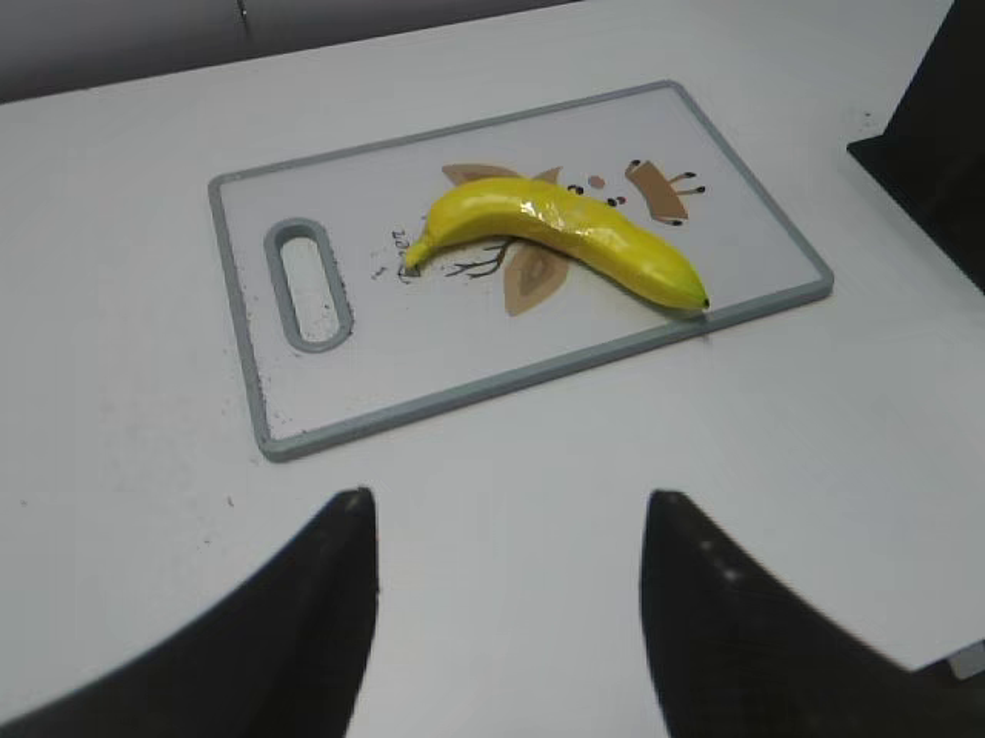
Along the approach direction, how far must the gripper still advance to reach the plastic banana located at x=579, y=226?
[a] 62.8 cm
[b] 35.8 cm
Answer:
[b]
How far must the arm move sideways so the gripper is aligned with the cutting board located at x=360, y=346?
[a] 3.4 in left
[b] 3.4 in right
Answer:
[a]
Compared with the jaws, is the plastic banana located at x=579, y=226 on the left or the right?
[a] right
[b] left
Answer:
[a]
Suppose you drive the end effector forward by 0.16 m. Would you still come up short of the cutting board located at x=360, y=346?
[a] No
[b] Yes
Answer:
[b]
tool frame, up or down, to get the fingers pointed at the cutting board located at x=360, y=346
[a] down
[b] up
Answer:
[a]
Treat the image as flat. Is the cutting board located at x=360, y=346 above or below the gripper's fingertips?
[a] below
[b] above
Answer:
[b]
